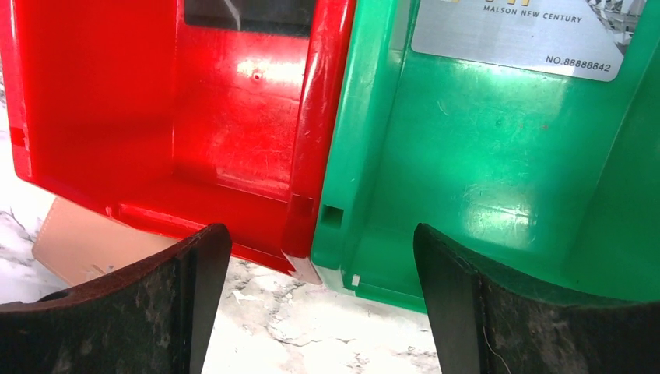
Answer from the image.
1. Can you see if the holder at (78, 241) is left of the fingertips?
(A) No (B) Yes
B
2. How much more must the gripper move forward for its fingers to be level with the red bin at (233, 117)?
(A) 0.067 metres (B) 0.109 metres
A
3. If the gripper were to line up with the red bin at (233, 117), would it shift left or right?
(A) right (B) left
B
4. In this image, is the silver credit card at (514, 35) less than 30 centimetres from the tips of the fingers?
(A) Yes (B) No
A
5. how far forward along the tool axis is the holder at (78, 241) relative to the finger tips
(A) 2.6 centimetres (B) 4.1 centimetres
A
